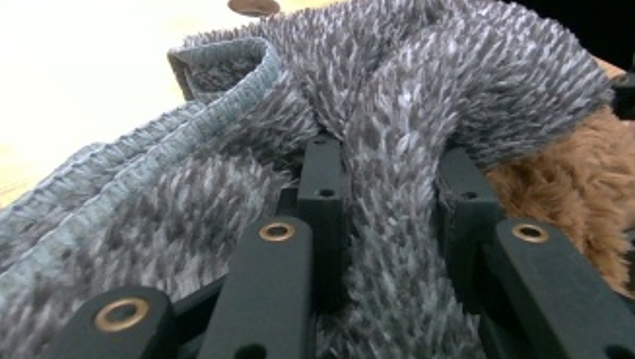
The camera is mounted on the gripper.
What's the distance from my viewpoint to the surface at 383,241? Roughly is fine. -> about 8 cm
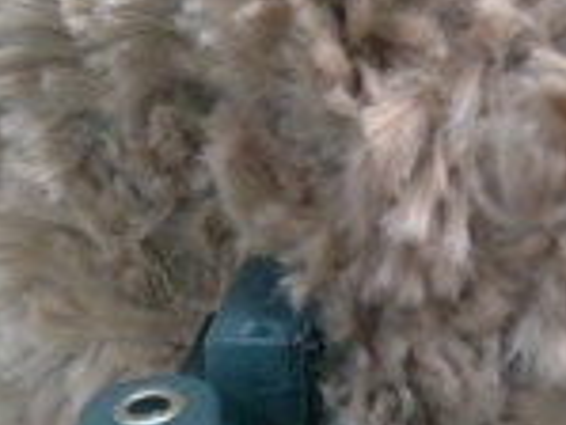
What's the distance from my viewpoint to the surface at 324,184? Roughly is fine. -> about 7 cm
